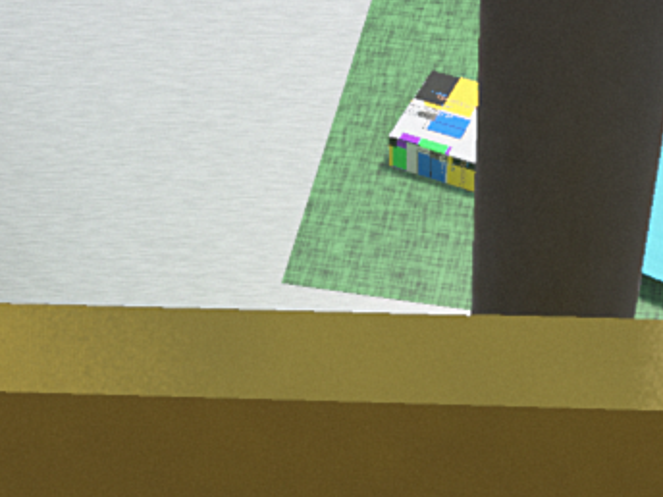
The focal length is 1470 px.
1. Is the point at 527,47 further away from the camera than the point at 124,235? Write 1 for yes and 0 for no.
0
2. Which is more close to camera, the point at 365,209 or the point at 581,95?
The point at 581,95
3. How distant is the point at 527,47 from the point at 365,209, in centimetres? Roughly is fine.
About 61 cm
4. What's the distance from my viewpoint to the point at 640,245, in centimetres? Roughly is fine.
About 43 cm
